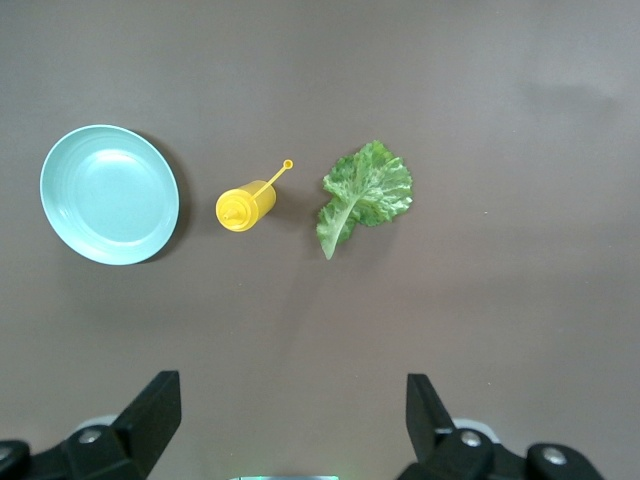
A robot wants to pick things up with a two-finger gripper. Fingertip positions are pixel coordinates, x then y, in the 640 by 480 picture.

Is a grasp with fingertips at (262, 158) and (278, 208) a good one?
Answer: Yes

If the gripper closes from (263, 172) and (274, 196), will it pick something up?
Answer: Yes

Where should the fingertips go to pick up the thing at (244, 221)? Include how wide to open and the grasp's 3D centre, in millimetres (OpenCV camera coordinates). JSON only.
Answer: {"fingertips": [[257, 162], [274, 210]], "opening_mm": 58, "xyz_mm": [-64, -62, 442]}

